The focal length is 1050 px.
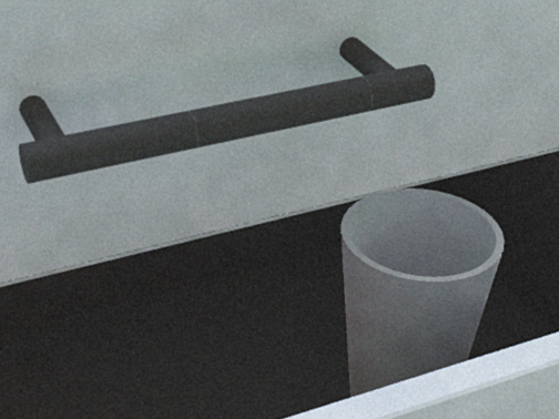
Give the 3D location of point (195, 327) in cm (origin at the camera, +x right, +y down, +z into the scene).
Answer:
(-4.1, 5.8, 51.6)

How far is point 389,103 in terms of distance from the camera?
1.036 ft

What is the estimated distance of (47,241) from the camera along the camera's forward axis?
1.083ft

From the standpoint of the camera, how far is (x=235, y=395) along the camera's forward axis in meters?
0.478

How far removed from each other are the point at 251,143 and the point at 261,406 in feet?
0.552

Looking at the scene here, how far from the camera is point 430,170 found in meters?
0.388

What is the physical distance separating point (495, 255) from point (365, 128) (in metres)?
0.091

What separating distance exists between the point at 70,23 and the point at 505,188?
0.977 ft

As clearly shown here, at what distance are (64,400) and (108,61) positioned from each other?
215 mm

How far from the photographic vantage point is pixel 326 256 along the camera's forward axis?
0.568 m

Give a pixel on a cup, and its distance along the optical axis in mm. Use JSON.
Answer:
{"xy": [413, 307], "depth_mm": 413}

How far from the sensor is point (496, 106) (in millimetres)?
386

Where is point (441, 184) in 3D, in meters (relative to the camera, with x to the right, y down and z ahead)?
(0.090, -0.014, 0.585)

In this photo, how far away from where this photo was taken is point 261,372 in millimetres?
491

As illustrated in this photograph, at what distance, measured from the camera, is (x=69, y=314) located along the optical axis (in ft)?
1.700
